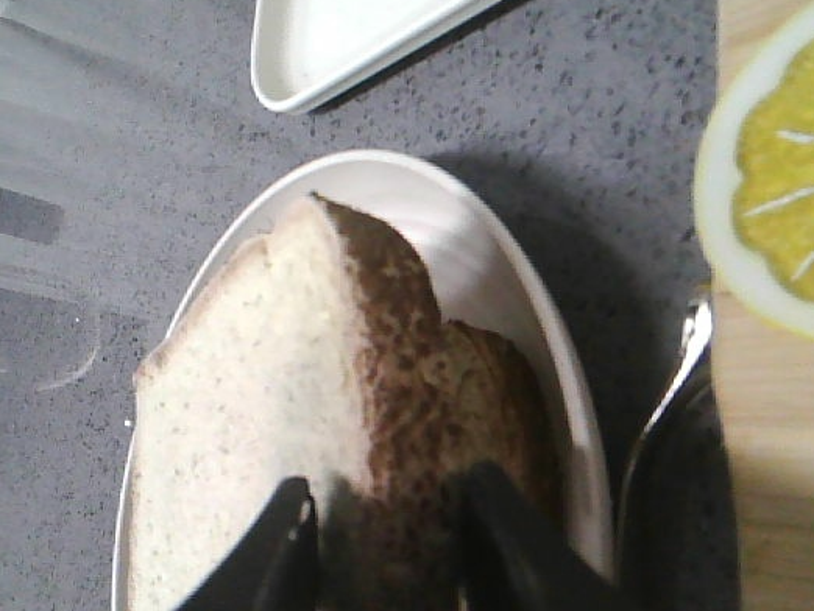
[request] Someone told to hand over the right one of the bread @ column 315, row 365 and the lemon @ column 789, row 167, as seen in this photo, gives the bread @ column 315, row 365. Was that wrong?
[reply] yes
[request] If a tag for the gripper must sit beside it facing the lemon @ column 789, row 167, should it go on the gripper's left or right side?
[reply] right
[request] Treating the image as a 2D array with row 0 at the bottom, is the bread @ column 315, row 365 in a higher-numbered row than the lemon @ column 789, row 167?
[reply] no
